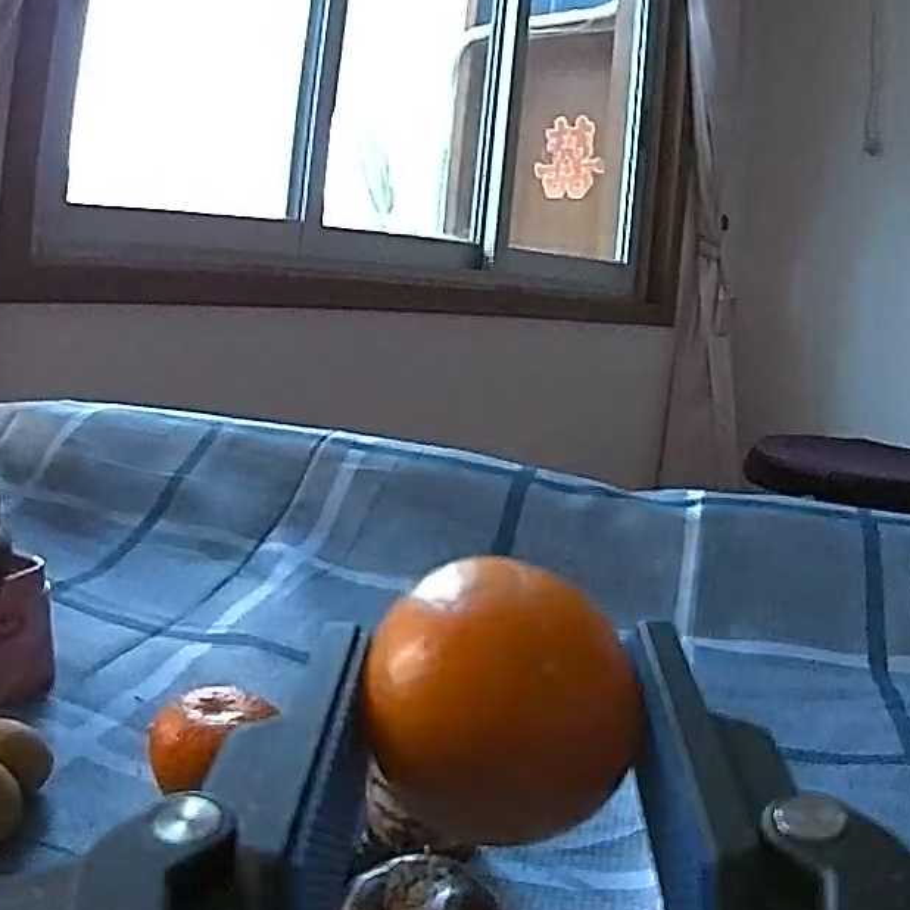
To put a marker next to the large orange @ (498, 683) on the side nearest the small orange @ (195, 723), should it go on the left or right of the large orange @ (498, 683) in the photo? Left.
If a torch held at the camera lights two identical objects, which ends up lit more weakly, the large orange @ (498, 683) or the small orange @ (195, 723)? The small orange.
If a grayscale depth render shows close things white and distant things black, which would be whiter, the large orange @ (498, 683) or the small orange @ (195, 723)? The large orange.
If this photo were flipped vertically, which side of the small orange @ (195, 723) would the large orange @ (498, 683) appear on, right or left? Right.
